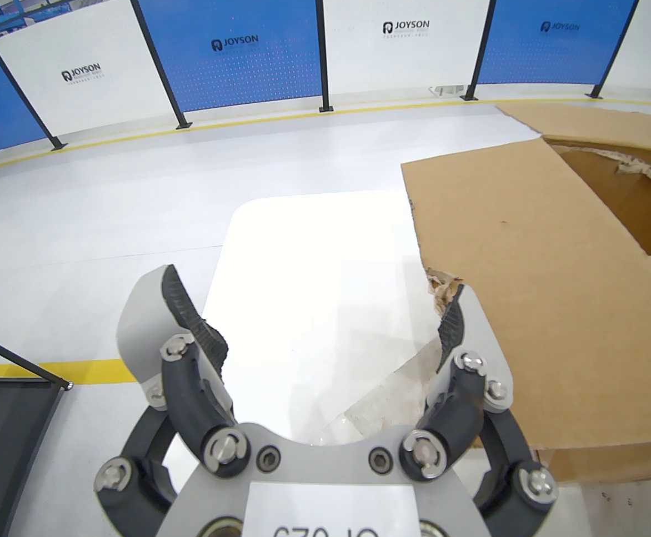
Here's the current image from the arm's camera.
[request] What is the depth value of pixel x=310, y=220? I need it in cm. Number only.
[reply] 42.2
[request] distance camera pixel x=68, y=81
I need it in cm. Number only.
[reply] 221.7
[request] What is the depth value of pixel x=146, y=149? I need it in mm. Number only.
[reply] 2320
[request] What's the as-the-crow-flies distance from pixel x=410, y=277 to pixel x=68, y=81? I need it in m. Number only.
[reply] 3.553
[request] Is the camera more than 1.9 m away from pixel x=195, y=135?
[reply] yes
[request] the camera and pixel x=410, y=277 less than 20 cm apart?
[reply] no
